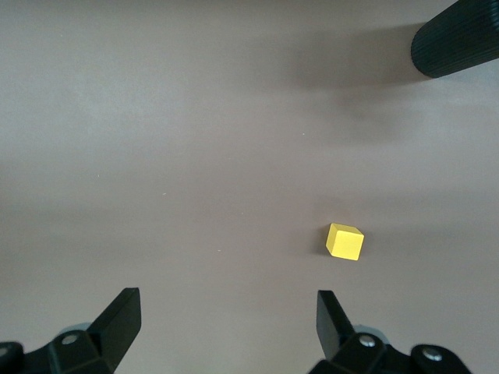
### Looking at this frame, how far are the fingertips from the yellow block?
A) 40.9 centimeters B) 69.1 centimeters C) 116.6 centimeters
A) 40.9 centimeters

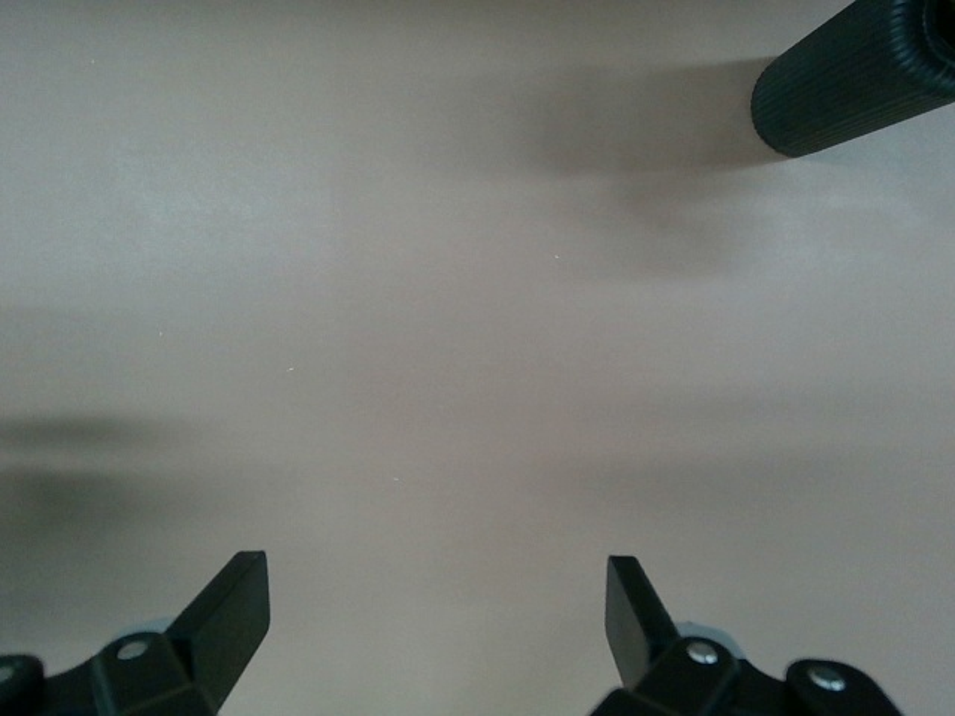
### Looking at this frame, how far are the fingertips from the black cylinder?
A) 29.7 centimeters B) 43.7 centimeters C) 95.1 centimeters D) 64.5 centimeters
B) 43.7 centimeters

